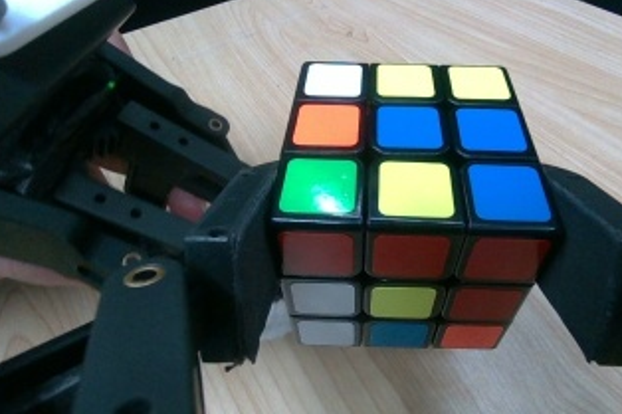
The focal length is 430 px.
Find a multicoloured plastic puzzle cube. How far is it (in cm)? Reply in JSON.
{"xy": [416, 220], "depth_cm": 7.7}
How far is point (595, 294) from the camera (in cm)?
7.1
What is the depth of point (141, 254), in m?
0.12
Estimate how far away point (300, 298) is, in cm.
9.2
